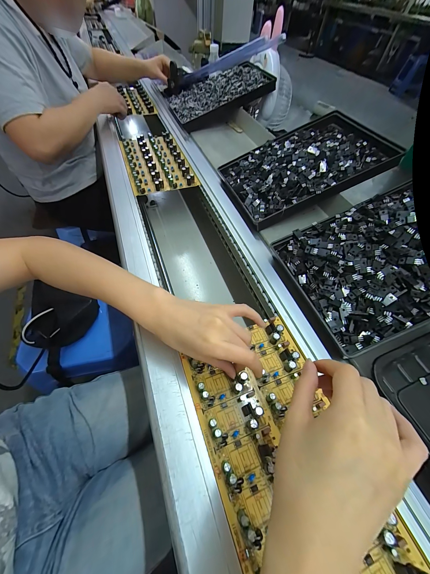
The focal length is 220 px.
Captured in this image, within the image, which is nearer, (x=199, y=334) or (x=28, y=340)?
(x=199, y=334)

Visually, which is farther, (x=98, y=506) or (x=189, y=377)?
(x=98, y=506)

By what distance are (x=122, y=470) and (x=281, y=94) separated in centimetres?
100.8

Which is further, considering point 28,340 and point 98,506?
point 28,340

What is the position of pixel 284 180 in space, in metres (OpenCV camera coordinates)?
(0.126, -0.194, 0.404)

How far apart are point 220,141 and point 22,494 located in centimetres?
80.3

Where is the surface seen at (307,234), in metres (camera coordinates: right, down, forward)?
(0.146, -0.083, 0.352)

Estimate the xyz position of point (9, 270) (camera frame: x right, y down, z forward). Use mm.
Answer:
(-238, -19, 258)

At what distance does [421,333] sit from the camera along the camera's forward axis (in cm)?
26.2

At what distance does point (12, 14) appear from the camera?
1.596ft

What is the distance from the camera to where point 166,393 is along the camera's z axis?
251mm

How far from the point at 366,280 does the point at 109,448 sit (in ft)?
1.610

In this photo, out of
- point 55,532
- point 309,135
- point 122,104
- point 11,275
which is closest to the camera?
point 11,275

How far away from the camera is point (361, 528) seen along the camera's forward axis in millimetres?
119

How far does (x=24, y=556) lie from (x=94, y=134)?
0.923 metres

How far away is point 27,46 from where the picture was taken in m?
0.515

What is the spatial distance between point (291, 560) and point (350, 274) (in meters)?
0.280

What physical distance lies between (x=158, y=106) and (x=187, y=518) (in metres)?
0.978

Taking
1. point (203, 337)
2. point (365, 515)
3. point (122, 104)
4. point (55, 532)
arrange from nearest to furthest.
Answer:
point (365, 515), point (203, 337), point (55, 532), point (122, 104)

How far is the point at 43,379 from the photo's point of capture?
55.0 centimetres

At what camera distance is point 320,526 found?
0.118 meters

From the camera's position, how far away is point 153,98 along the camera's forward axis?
773mm

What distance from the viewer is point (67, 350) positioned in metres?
0.549
